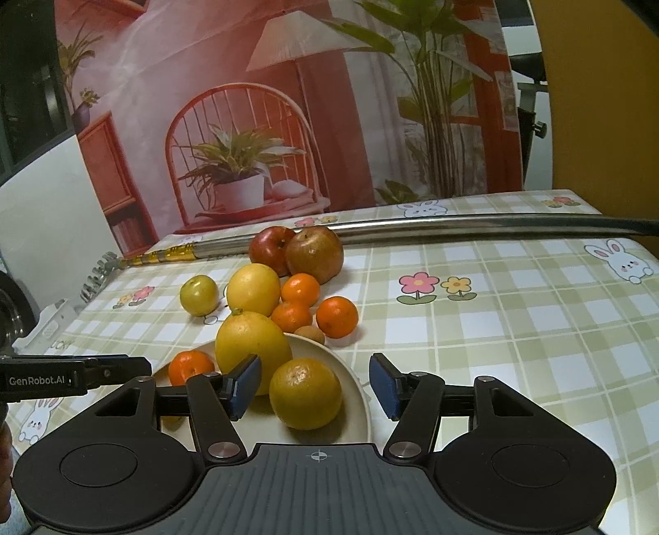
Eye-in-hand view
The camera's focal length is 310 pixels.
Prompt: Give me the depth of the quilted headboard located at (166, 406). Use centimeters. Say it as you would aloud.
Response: Not in view.

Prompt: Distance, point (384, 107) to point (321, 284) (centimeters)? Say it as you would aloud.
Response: Forty-nine centimetres.

